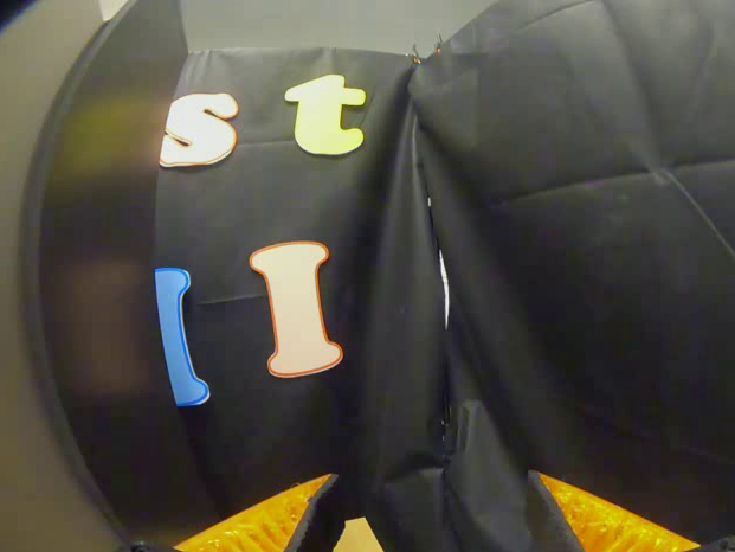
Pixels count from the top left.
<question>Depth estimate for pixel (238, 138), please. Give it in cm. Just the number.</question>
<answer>78.1</answer>
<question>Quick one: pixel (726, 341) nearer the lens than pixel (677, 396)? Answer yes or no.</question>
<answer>yes</answer>
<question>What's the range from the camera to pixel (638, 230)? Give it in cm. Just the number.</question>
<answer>35.6</answer>
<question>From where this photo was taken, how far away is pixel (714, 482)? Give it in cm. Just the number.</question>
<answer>24.1</answer>
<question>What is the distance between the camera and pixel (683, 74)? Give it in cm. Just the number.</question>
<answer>25.6</answer>
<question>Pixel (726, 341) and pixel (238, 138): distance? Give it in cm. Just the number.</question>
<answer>94.6</answer>
